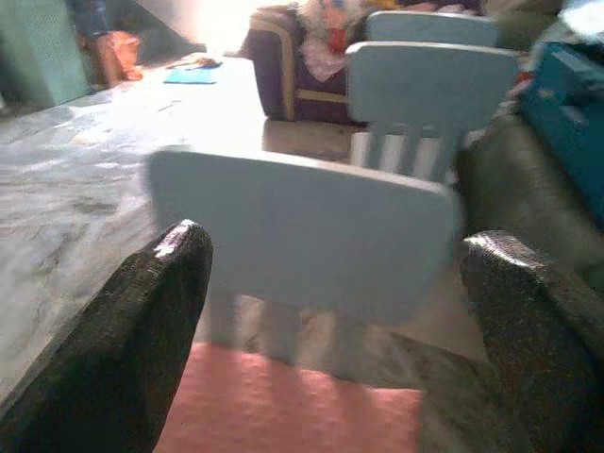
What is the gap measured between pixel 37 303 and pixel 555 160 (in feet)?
4.516

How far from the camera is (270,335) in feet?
1.788

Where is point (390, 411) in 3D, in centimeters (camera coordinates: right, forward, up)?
(11.2, 48.9, -25.2)

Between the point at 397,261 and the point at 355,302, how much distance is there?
8.1 cm

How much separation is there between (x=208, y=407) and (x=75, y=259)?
3.154 feet

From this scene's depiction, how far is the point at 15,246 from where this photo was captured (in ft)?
4.102

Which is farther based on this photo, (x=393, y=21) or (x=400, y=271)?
(x=393, y=21)

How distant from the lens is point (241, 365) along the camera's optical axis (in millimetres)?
532

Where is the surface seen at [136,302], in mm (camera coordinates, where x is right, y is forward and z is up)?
(-29, 65, -15)

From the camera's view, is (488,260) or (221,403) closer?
(488,260)

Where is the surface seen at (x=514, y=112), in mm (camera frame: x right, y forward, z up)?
(593, 1073, 292)

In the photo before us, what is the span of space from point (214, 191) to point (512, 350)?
0.410m

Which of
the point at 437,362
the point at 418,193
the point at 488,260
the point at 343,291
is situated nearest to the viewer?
the point at 488,260

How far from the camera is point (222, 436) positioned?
0.448 meters

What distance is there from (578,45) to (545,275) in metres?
1.045

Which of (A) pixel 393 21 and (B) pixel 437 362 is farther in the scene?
(A) pixel 393 21

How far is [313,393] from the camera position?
49.9 centimetres

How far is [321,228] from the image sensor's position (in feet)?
1.460

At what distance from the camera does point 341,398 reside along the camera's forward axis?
49.6 cm

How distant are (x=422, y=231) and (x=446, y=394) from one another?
2.130 feet

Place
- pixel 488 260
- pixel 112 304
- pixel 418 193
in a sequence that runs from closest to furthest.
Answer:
1. pixel 112 304
2. pixel 488 260
3. pixel 418 193

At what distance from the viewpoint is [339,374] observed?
53.6 centimetres

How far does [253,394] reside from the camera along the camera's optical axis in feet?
1.610
